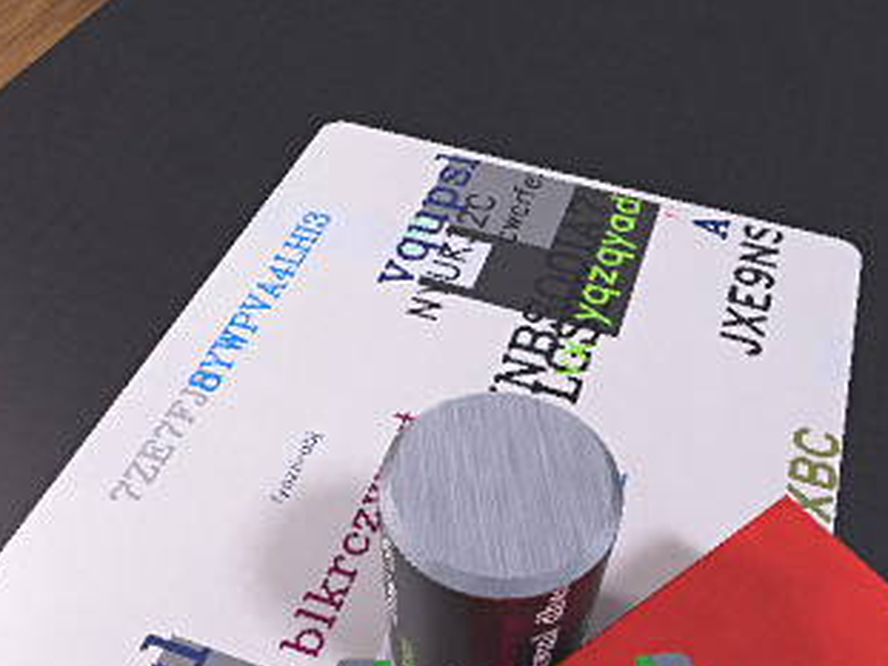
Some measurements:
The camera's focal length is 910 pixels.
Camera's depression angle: 47 degrees
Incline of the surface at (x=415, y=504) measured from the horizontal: 0 degrees
